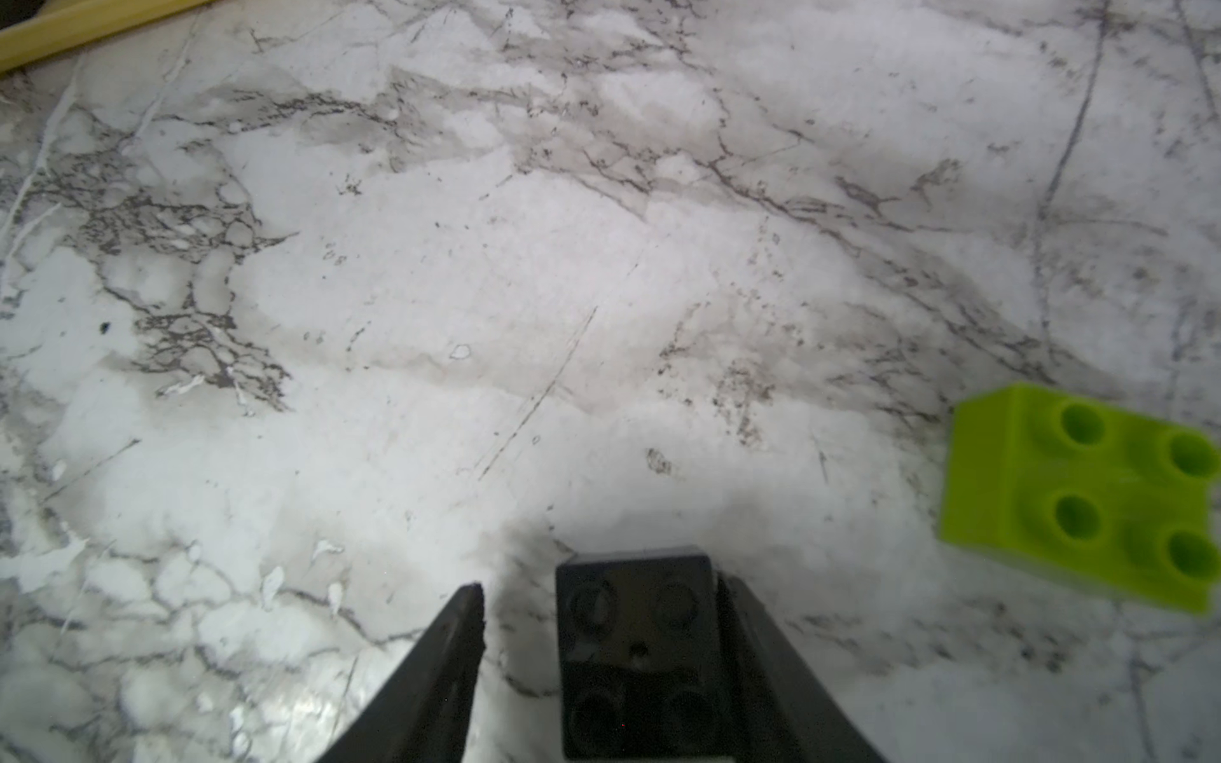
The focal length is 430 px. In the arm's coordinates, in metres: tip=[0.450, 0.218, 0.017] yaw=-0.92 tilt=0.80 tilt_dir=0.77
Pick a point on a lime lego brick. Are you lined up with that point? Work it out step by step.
Lime lego brick: at (1078, 483)
Where the gripper would land if lowered straight down: (598, 613)
Offset right in the picture ≈ 0.090 m
Offset up in the picture ≈ 0.024 m
Picture right, in the arm's axes = (cos(yaw), sin(yaw)) = (cos(-0.92), sin(-0.92)) = (0.606, -0.796)
Picture up, in the arm's axes = (-sin(yaw), cos(yaw)) = (0.796, 0.606)
Move = offset right × picture right + offset up × picture up = 0.090 × (0.606, -0.796) + 0.024 × (0.796, 0.606) = (0.074, -0.057) m
Goal = tip + move = (0.450, 0.218) + (0.074, -0.057) = (0.524, 0.161) m
Distance to move = √(0.074² + (-0.057)²) = 0.093 m
Lined up (within 0.02 m)? 0.093 ≥ 0.02, so no
